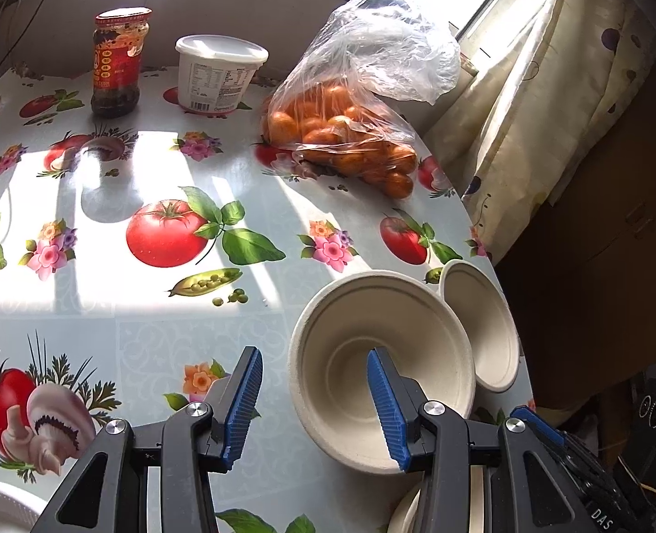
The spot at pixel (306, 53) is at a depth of 250 millimetres.
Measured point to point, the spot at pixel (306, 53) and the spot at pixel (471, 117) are 461 millimetres apart.
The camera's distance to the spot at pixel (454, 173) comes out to 629 millimetres.
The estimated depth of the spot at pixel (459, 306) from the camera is 278 millimetres.
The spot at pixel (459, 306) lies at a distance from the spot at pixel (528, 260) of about 754 millimetres.
